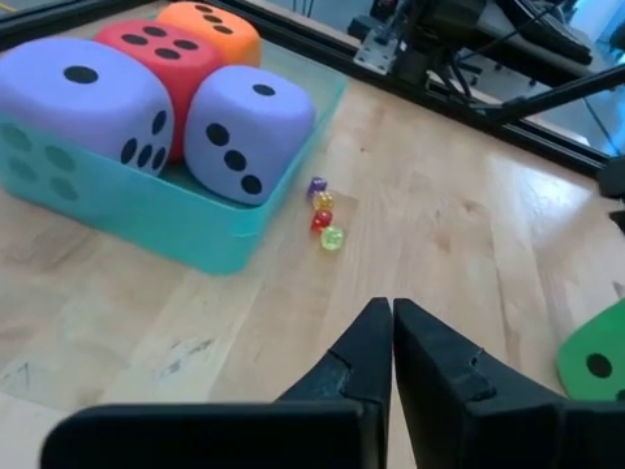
Q: What's the distance to the purple die near (251, 112) from the camera position? [cm] No need to be exact. Answer in a sentence.
A: Looking through the camera, the purple die near (251, 112) is about 28 centimetres away.
Q: Set the gripper width for the purple die near (251, 112): how wide is it? [cm] No need to be exact. Answer in a sentence.
A: A gripper closing on the purple die near (251, 112) needs an opening of about 8 centimetres.
Q: Depth-wise, the orange die near (199, 18) or the red die near (176, 54): which comes first? Answer in a sentence.
A: Measured from the camera, the closer of the orange die near (199, 18) and the red die near (176, 54) is the red die.
